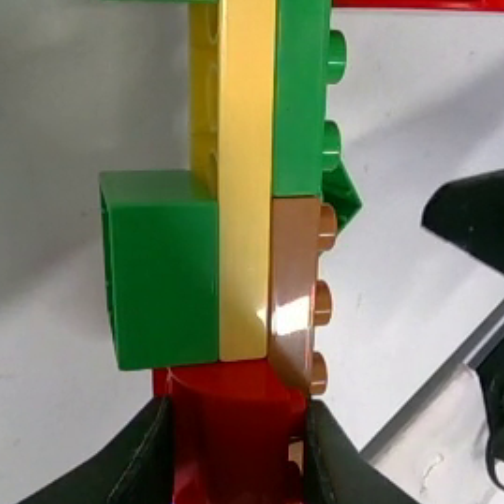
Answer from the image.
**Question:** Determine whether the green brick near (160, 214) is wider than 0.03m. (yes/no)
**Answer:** no

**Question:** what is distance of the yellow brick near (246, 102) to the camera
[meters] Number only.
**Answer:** 0.120

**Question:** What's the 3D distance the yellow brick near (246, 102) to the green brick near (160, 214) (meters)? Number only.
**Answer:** 0.024

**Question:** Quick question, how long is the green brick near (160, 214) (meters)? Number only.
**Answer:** 0.036

